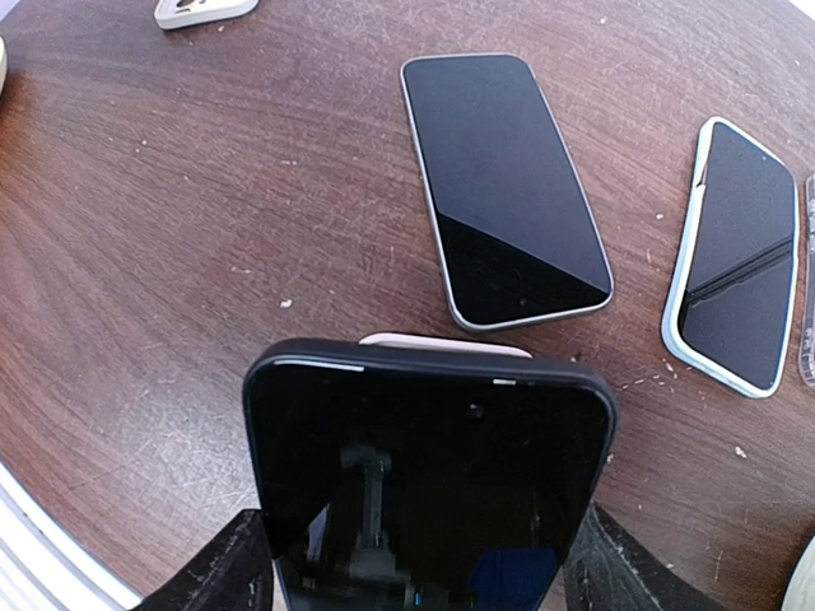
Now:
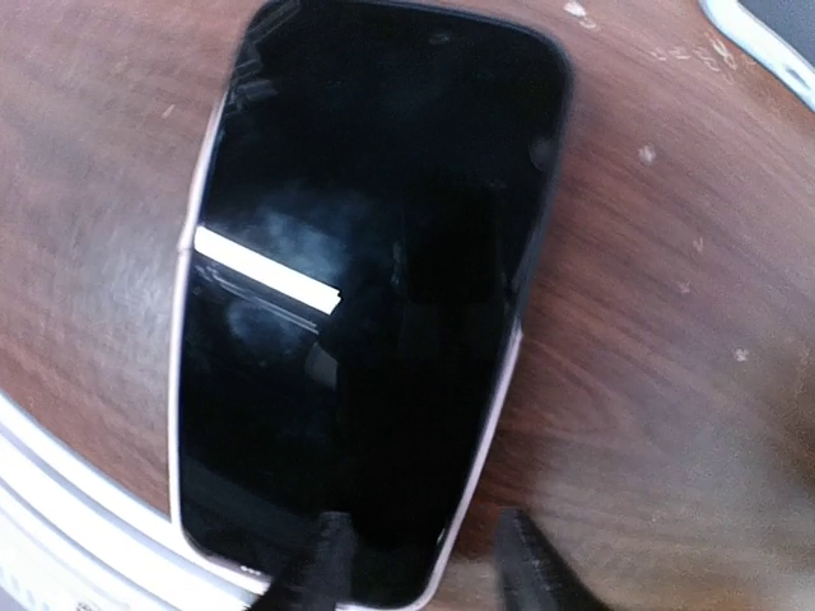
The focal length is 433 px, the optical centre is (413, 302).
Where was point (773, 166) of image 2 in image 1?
[699, 441]
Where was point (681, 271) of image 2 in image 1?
[627, 525]
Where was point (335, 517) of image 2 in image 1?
on the gripper
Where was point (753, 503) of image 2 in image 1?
out of view
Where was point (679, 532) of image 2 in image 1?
out of view
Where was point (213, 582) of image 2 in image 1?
out of view
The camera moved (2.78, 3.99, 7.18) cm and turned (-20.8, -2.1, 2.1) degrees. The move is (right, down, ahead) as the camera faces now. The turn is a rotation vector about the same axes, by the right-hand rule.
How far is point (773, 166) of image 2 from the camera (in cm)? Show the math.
In image 1: (699, 441)
Lens distortion: too large to triangulate
Estimated depth ~ 9.6 cm
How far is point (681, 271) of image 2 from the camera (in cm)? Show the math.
In image 1: (627, 525)
Lens distortion: too large to triangulate
Estimated depth ~ 10.0 cm
